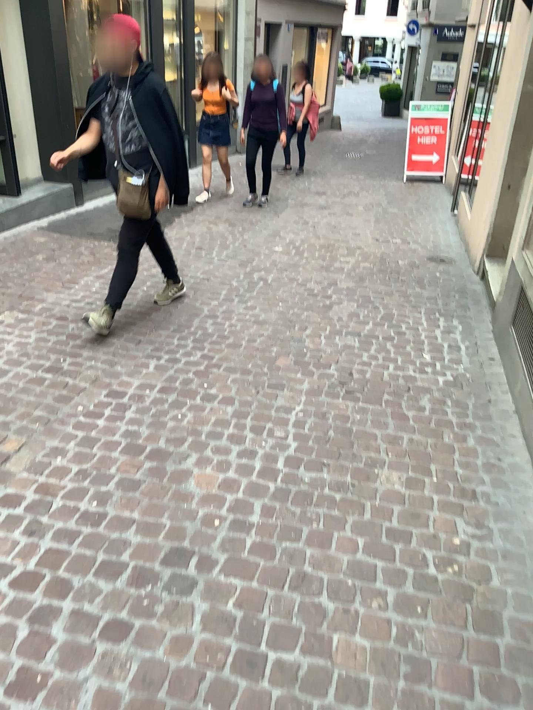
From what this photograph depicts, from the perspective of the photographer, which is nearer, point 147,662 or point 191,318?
point 147,662

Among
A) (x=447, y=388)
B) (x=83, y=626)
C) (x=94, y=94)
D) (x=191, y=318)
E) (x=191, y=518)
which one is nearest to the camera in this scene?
(x=83, y=626)

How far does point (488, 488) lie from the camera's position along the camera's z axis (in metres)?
2.34

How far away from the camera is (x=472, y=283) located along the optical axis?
4.73m

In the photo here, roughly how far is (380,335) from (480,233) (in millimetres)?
1800

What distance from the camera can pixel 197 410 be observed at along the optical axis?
112 inches

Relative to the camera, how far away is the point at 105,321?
359 cm

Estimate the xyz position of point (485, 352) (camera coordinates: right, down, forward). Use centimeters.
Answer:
(133, 3, 356)

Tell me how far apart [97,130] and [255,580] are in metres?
2.76

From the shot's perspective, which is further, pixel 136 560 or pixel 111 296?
pixel 111 296

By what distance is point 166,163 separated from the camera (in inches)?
133

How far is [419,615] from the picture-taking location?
176 centimetres

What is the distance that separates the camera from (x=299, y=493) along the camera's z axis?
229 centimetres

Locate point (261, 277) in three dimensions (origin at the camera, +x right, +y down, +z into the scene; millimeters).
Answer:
(-35, -555, 4691)

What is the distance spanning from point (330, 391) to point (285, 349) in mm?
540

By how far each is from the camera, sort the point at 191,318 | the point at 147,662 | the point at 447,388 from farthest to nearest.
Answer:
the point at 191,318, the point at 447,388, the point at 147,662

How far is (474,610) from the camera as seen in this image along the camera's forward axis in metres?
1.79

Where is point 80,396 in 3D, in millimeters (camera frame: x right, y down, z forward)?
(-908, 242, 2902)

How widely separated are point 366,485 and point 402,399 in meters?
0.78

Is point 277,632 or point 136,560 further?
point 136,560

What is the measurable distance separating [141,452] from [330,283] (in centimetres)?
254

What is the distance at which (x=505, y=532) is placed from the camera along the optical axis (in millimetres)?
2105

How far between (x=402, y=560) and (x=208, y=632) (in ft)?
2.25
